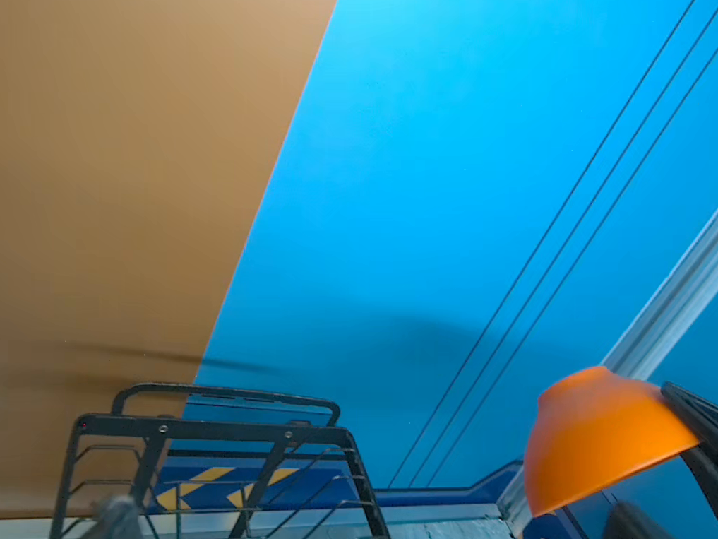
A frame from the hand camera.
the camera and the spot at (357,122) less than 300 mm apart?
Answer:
no
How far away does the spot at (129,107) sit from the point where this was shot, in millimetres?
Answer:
343
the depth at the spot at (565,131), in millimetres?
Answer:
474
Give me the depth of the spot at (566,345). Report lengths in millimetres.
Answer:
665
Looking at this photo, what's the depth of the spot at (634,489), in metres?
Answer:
0.677
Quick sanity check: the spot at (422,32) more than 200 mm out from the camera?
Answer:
yes
